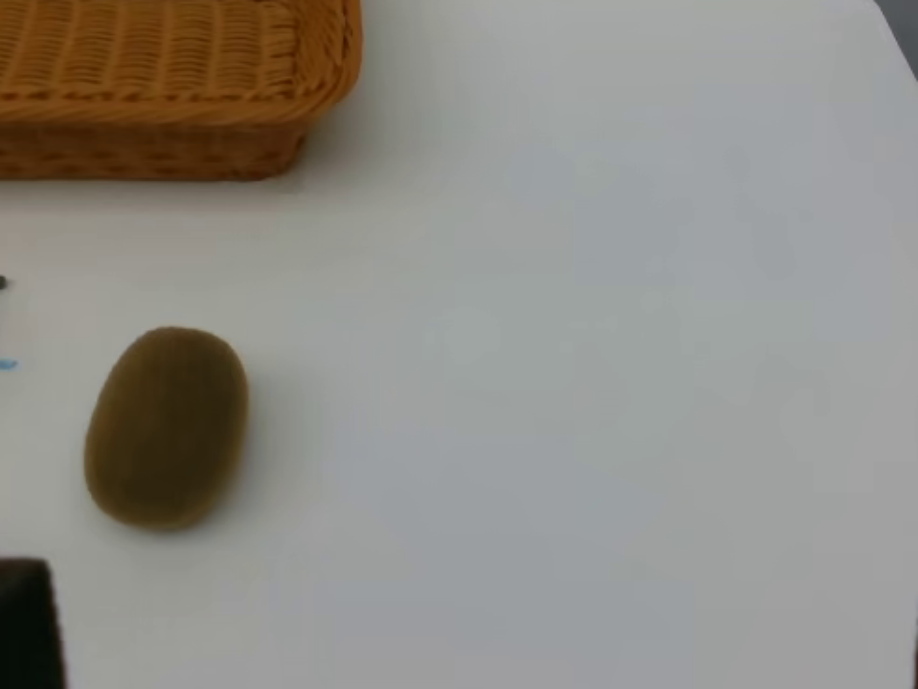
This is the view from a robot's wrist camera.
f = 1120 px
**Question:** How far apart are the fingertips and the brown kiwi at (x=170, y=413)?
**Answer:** 0.316 metres

